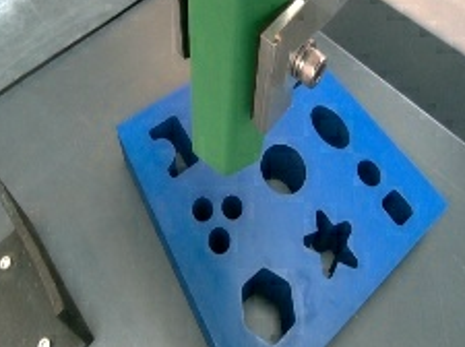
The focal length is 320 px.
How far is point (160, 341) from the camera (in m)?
0.281
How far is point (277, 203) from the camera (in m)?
0.290
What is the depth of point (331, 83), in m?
0.358
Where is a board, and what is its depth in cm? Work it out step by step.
Pixel: (381, 234)
Opposite edges: (175, 267), (409, 161)
Apparent size = sqrt((409 - 175)^2 + (267 - 161)^2) = 257 px
Real size ≈ 23.5 cm
Depth = focal length * real size / apparent size = 320 * 23.5 / 257 = 29.3 cm
